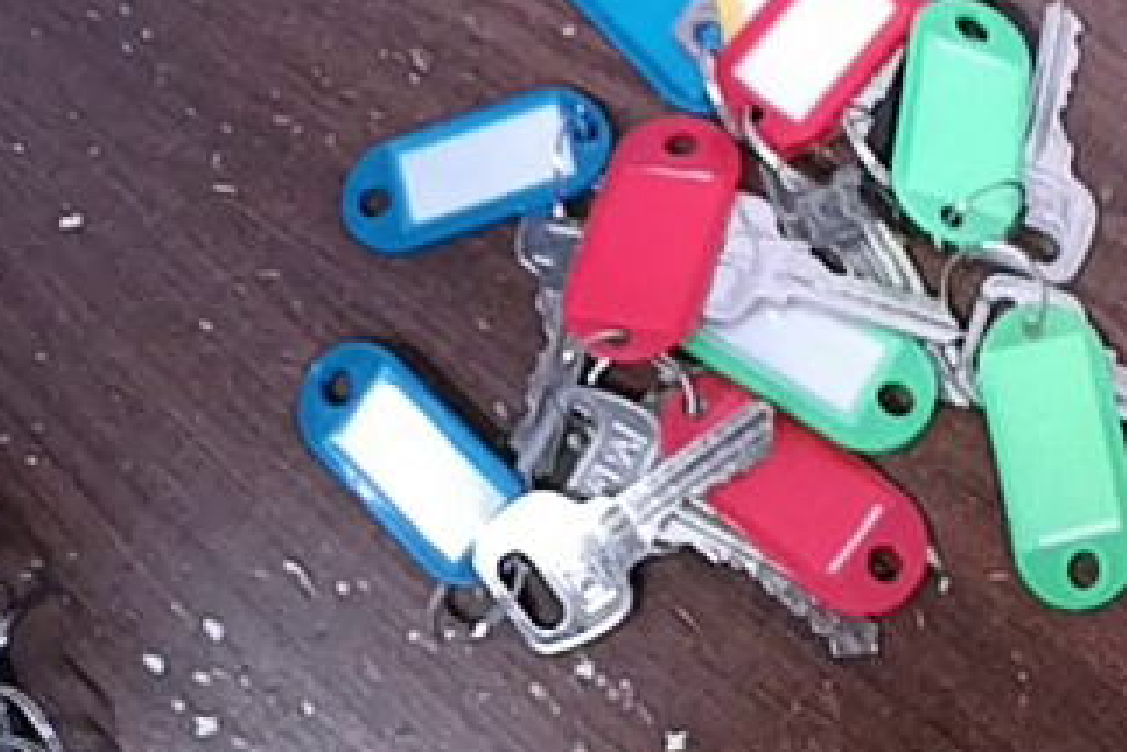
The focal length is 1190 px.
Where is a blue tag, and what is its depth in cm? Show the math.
Position in the image: (502, 162)
Endpoints: (348, 216), (611, 128)
Size in pixels = √((611 − 348)² + (216 − 128)²) = 277 px
Actual size ≈ 4.8 cm
Distance from the camera = focal length × actual size / size in pixels = 1190 × 4.8 / 277 = 20.6 cm
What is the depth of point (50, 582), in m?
0.215
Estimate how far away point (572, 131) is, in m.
0.198
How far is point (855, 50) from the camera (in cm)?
18.2
